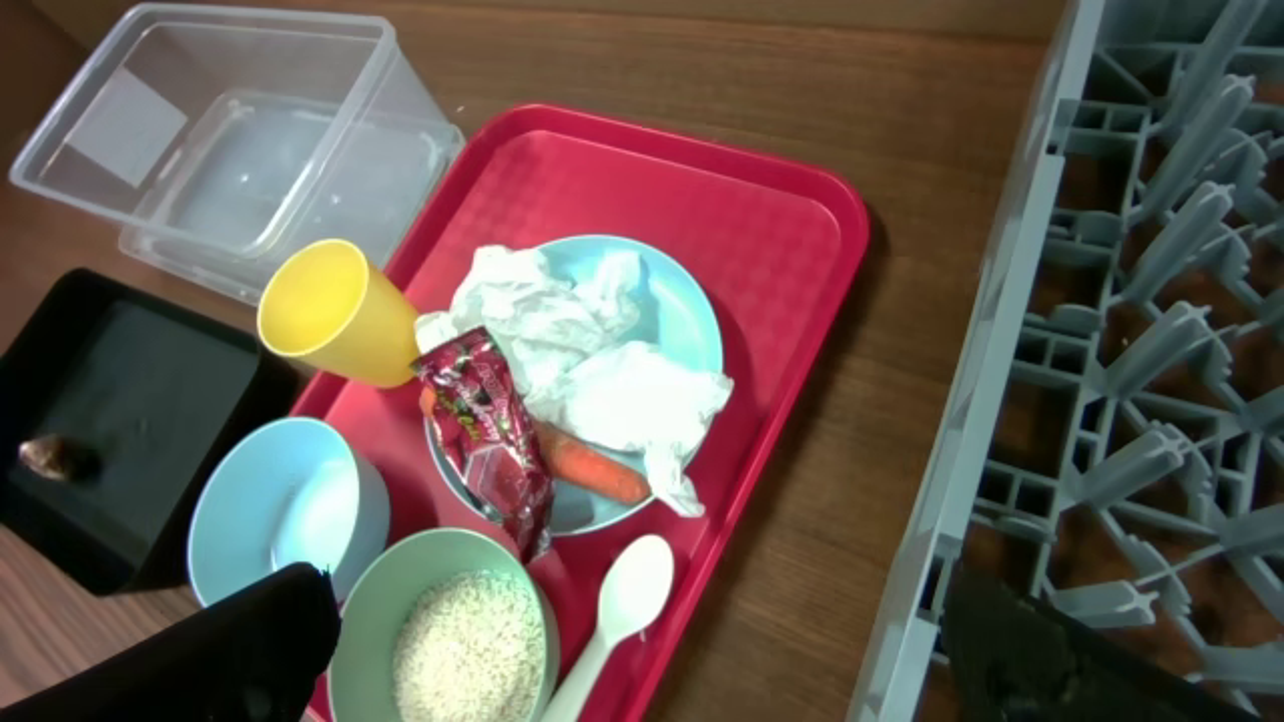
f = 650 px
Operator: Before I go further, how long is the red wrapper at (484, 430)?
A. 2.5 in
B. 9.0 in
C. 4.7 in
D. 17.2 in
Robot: C
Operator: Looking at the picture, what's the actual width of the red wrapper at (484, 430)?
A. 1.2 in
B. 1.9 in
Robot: B
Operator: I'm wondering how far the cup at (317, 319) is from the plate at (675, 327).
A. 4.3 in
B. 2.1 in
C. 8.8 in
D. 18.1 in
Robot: C
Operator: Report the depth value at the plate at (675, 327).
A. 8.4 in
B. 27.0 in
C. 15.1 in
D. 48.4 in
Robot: C
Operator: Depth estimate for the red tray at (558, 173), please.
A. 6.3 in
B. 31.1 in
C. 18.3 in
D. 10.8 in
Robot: C
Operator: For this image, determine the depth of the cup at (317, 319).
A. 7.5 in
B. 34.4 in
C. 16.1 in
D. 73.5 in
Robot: C
